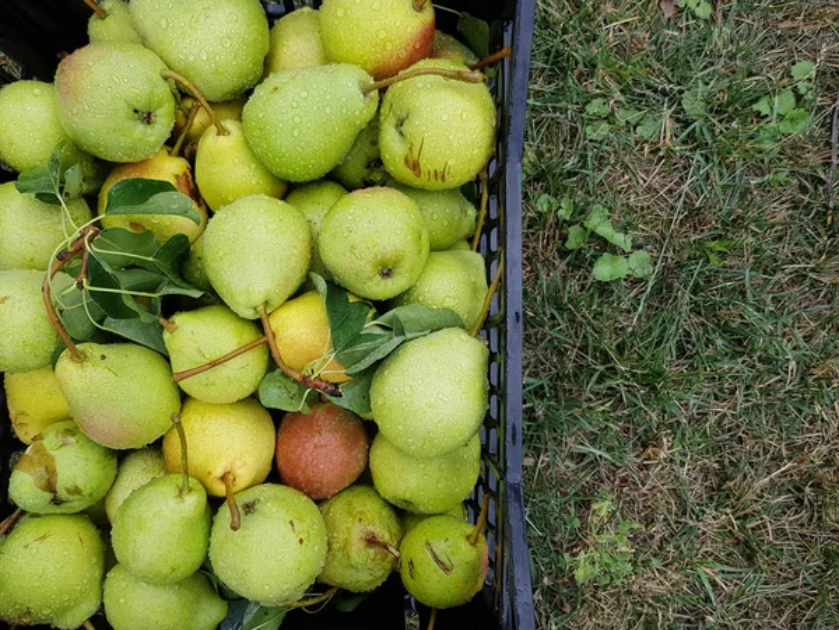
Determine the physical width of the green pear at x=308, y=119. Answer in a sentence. I'd say 0.064 m.
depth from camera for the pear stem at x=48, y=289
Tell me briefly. Close to 0.618 m.
